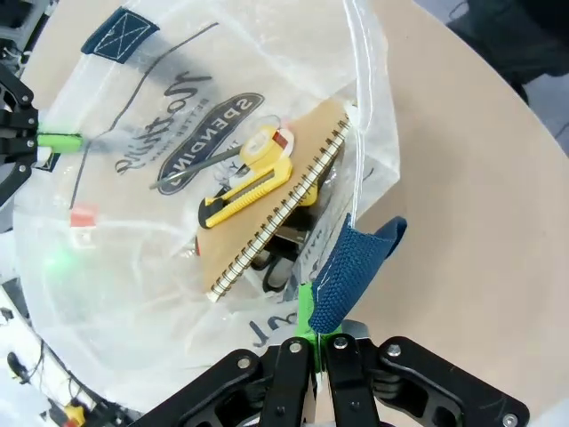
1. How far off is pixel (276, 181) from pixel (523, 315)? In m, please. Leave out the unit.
0.383
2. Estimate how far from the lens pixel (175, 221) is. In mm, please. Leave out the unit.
354
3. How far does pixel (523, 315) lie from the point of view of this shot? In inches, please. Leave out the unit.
13.6
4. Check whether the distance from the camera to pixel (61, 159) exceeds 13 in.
No
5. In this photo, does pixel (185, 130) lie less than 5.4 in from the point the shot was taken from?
No
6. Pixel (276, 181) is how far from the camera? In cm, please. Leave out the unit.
26.9
